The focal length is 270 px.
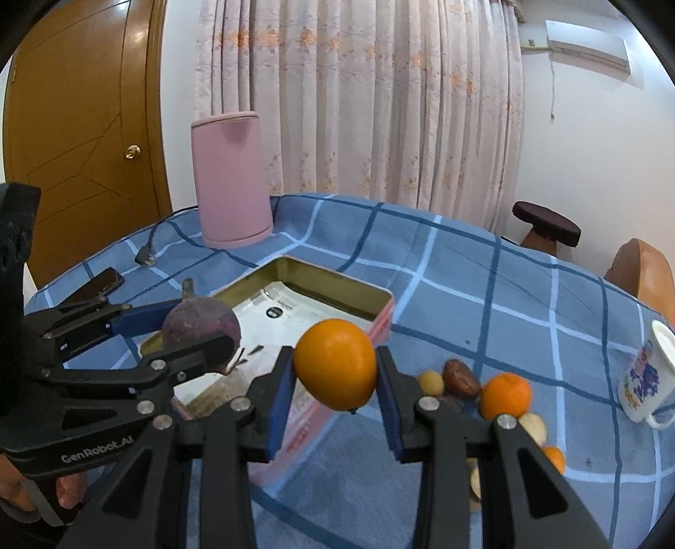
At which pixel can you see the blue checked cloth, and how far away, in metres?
(471, 294), 0.321 metres

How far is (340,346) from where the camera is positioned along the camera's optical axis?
0.324 feet

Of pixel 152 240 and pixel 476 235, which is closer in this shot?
pixel 476 235

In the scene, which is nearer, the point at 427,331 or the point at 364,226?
the point at 427,331

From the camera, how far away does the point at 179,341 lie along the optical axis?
0.406ft

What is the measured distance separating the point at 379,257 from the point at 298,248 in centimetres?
13.2

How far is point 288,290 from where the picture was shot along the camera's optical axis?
32.1 cm

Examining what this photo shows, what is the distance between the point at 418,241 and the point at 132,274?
0.469m

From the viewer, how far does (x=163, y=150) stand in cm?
82.1

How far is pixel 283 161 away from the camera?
41.12 inches

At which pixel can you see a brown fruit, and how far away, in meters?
[460,377], 0.186 meters

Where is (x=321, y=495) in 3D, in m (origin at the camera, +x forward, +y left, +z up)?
(0.129, 0.010, -0.143)

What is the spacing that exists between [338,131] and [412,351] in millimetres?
1150

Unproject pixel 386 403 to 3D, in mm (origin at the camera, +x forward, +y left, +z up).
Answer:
(84, -17, -45)

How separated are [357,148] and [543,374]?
1207mm

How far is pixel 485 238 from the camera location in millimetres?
356

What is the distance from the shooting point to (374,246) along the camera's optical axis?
1.317 ft

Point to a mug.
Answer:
[653,377]

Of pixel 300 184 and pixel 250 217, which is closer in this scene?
pixel 250 217

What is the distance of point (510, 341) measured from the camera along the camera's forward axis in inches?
9.80
